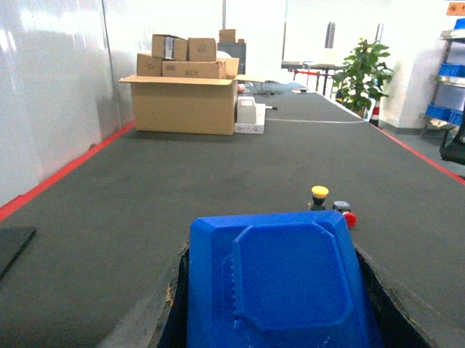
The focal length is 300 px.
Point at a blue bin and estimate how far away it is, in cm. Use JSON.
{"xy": [275, 279], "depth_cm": 7.2}
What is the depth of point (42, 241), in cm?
61.4
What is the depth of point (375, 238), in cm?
65.0
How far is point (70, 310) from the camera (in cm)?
46.4
